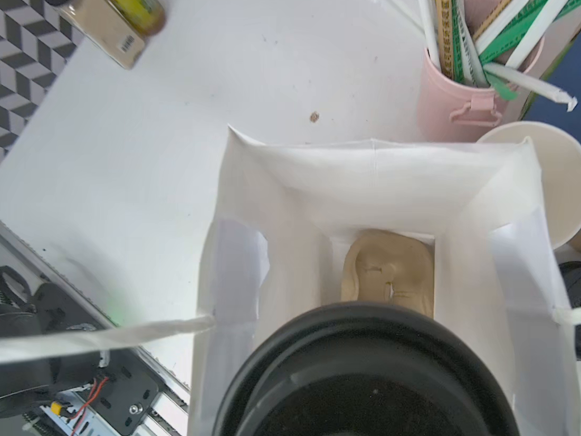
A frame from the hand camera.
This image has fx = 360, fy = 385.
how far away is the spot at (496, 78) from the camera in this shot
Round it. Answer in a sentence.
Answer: It's about 30 centimeters away.
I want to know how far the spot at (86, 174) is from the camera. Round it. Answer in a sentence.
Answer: The spot at (86, 174) sits about 48 centimeters away.
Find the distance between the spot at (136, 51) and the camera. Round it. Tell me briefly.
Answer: Around 50 centimeters.
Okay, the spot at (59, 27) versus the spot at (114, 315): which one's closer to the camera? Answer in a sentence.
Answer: Pretty sure it's the spot at (114, 315).
